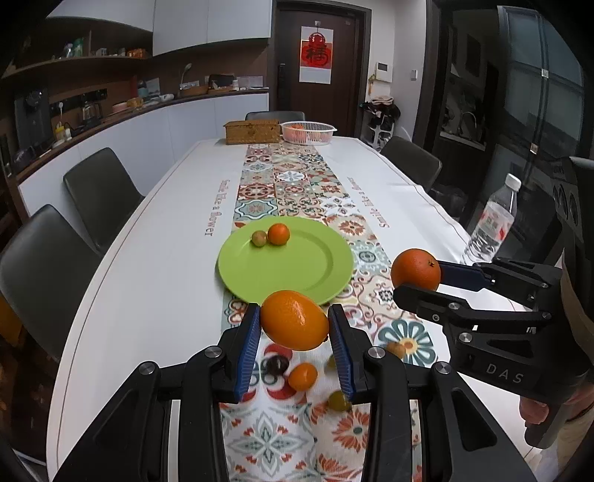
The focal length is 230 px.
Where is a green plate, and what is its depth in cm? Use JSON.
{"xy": [314, 263], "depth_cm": 37.8}
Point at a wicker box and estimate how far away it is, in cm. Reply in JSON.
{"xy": [240, 131], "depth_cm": 91.8}
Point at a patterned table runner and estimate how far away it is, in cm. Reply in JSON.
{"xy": [281, 434], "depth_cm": 18.6}
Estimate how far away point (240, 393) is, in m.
0.07
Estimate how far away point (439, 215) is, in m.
0.54
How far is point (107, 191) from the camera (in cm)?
74.8
